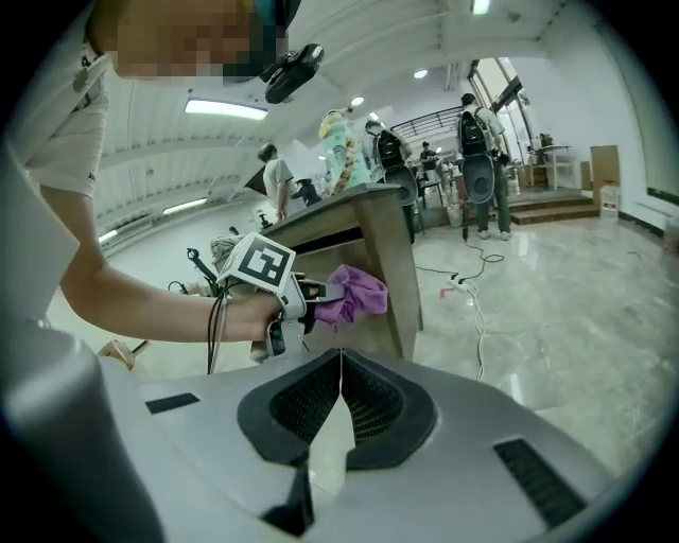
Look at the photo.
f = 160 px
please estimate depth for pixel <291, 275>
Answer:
0.195 m
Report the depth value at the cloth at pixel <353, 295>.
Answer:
0.288 m
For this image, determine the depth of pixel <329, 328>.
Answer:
0.458 m
